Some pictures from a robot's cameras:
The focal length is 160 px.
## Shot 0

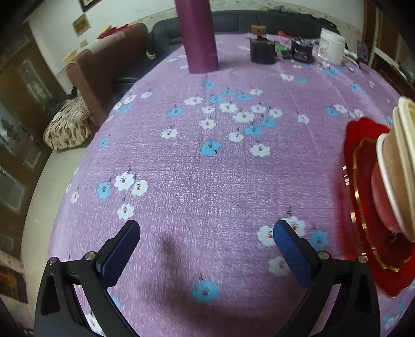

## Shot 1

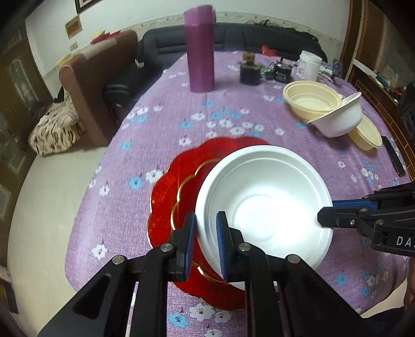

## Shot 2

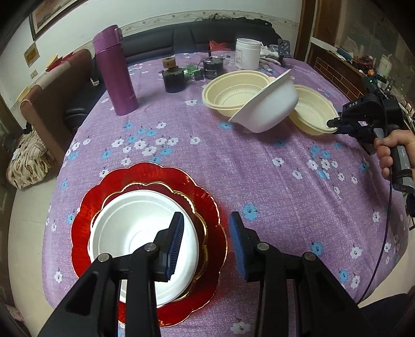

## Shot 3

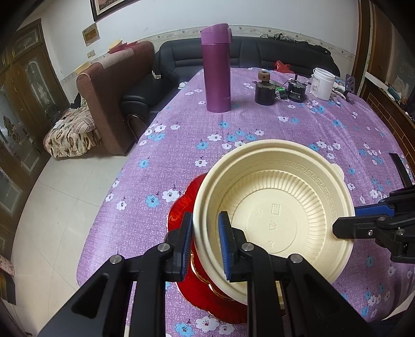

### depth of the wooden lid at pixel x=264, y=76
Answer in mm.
Roughly 349 mm.

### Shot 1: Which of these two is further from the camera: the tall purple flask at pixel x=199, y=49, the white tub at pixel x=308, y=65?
The white tub.

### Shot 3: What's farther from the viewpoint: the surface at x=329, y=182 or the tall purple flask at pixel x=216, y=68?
The tall purple flask at pixel x=216, y=68.

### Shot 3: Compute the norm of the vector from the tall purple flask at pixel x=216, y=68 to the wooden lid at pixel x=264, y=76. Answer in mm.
Roughly 144 mm.

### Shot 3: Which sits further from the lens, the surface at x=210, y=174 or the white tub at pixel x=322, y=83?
The white tub at pixel x=322, y=83.

